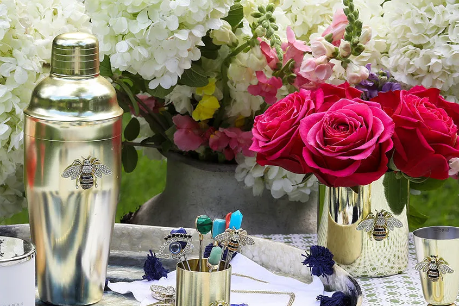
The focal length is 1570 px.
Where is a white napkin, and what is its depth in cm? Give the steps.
Position in the image: (247, 290)
Endpoints: (108, 287), (318, 301)
Size in pixels = √((318 - 108)² + (301 - 287)²) = 210 px
Physical size ≈ 19.7 cm
Distance from the camera = focal length · physical size / size in pixels = 1570 · 19.7 / 210 = 147.3 cm
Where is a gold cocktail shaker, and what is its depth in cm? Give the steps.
Position in the image: (73, 172)
Endpoints: (71, 305), (76, 33)
Size in pixels = √((76 - 71)² + (305 - 33)²) = 272 px
Physical size ≈ 24.4 cm
Distance from the camera = focal length · physical size / size in pixels = 1570 · 24.4 / 272 = 140.8 cm
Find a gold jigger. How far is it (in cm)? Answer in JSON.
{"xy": [440, 280], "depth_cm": 134.0}
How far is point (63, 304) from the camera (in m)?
1.455
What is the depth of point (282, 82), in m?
1.637
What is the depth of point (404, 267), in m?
1.606
